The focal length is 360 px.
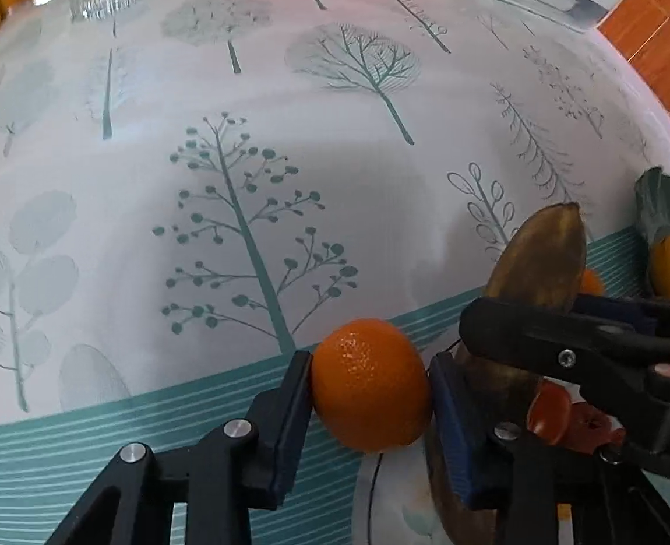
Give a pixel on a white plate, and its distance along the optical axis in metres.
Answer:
[399,535], 0.119 metres

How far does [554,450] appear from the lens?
67 mm

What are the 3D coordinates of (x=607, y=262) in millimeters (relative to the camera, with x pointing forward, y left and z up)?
(197, -188, 7)

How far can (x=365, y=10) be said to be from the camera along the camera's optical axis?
244 mm

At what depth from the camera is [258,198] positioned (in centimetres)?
16.2

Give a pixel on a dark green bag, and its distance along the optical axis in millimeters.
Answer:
[664,203], 227 millimeters

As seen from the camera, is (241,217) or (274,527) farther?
(241,217)

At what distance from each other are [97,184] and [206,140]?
6.2cm

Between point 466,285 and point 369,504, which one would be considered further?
point 466,285

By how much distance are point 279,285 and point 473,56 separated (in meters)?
0.256

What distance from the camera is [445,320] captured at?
15.8cm

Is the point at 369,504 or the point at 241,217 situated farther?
the point at 241,217

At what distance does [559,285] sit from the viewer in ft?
0.322

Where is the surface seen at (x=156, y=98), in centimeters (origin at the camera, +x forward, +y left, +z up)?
(17.2, 10.6, 10.0)

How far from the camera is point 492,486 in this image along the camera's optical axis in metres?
0.061

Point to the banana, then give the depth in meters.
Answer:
(541,256), 0.101 meters

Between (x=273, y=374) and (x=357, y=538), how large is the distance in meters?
0.077

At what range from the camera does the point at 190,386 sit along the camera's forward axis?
12.8 cm

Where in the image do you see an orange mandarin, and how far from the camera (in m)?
[370,386], 0.102 m

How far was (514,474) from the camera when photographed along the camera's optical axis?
59 mm

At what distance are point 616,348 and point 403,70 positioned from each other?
226 mm
